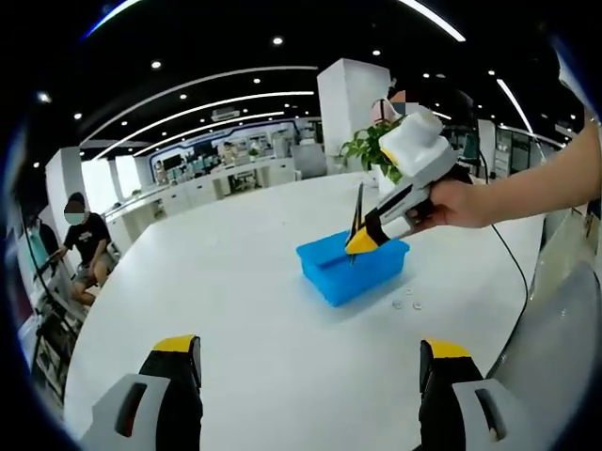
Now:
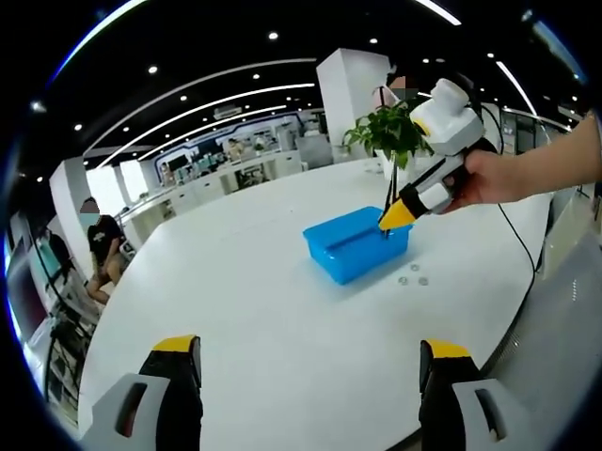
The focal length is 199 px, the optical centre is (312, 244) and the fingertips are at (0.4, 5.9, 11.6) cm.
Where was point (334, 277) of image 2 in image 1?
[327, 298]
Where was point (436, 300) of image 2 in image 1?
[431, 324]
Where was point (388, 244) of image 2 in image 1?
[384, 267]
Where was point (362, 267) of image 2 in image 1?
[355, 289]
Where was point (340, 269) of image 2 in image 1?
[333, 290]
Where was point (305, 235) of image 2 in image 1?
[298, 252]
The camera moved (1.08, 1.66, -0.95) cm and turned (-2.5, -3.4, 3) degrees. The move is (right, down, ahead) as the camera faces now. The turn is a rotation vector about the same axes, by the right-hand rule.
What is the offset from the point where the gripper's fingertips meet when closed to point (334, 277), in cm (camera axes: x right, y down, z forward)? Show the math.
In image 1: (327, 298)
Lens distortion: too large to triangulate
Depth by eye ≈ 31.0 cm
Right of the camera ≈ 3.5 cm
Down from the camera ≈ 5.3 cm
Offset = (right, down, depth) − fingertips = (3.5, 5.3, 31.0) − (0.4, 5.9, 11.6) = (3.1, -0.6, 19.4) cm
Would the fingertips close on that exact spot? no
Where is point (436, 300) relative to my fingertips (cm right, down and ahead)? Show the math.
In image 1: (431, 324)
Lens distortion: too large to triangulate
Depth by eye ≈ 23.7 cm
Right of the camera ≈ 18.0 cm
Down from the camera ≈ 8.1 cm
Offset = (right, down, depth) − fingertips = (18.0, 8.1, 23.7) − (0.4, 5.9, 11.6) = (17.6, 2.2, 12.1) cm
Would the fingertips close on that exact spot? no
